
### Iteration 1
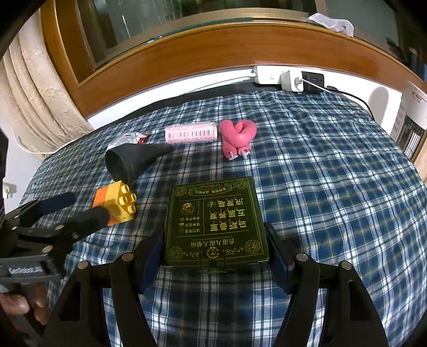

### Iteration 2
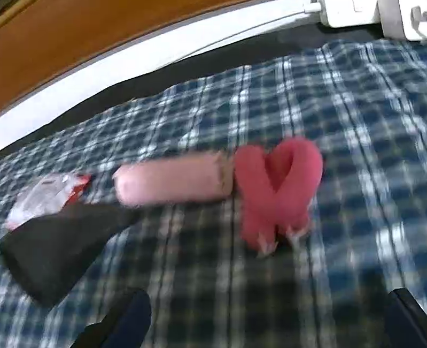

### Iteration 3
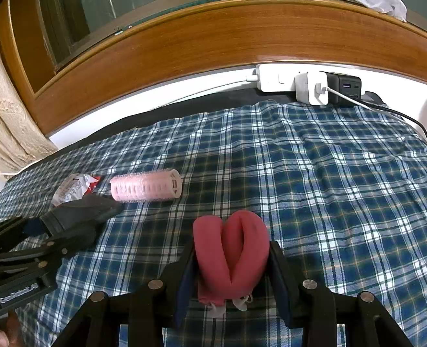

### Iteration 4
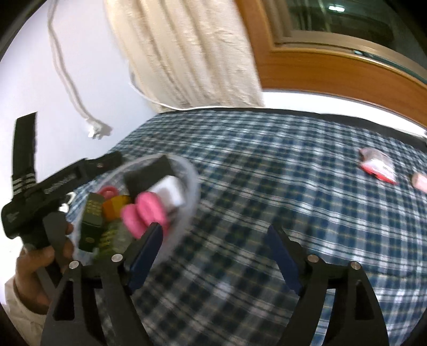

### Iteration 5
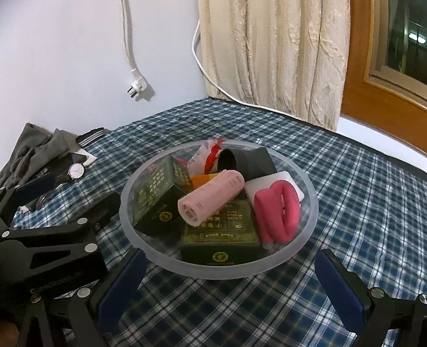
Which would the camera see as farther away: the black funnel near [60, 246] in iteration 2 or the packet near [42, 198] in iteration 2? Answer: packet
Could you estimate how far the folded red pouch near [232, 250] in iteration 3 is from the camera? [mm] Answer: 100
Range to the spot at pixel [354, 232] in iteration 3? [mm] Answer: 110
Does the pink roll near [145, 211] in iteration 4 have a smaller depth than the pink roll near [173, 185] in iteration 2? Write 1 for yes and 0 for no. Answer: 1
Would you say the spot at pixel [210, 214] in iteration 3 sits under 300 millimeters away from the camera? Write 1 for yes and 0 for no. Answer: 1
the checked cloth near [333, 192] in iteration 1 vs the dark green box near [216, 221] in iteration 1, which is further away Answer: checked cloth
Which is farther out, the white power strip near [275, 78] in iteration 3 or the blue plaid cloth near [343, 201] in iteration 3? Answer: white power strip
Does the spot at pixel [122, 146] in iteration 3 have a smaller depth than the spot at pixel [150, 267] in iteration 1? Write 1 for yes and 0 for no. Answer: 0
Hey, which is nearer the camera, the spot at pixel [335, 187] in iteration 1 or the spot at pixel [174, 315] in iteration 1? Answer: spot at pixel [174, 315] in iteration 1
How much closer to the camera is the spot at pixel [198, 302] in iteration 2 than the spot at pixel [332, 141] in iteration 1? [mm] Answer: 25
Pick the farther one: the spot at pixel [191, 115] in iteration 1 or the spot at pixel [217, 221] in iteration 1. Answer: spot at pixel [191, 115] in iteration 1
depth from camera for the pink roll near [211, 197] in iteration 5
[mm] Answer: 169
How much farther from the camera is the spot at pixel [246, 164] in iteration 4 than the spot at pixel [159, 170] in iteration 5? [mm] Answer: 35
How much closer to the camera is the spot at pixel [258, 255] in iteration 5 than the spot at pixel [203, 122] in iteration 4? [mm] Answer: 260
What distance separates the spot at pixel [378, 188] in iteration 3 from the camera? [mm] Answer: 130
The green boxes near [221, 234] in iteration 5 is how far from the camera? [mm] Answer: 160
